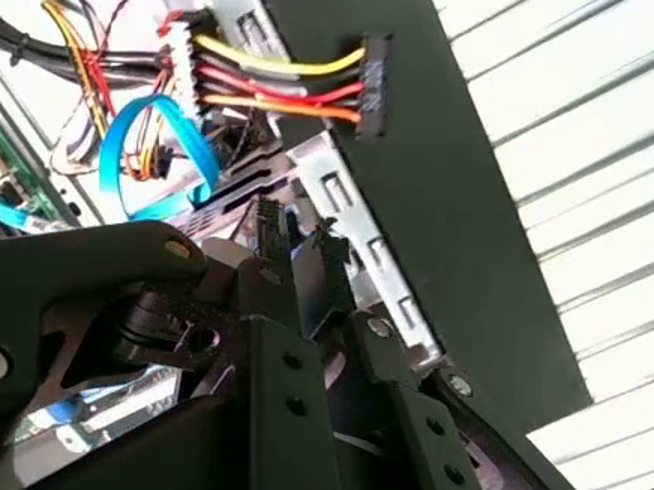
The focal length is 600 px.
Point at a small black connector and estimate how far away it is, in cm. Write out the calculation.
Pixel: (372, 95)
Edge pixels: (369, 139), (377, 34)
Apparent span = √((377 − 369)² + (139 − 34)²) = 105 px
Actual span ≈ 2.4 cm
Depth = focal length × actual span / apparent span = 600 × 2.4 / 105 = 13.7 cm
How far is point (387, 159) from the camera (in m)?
0.161
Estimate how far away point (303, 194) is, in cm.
21.1
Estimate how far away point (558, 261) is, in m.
0.356
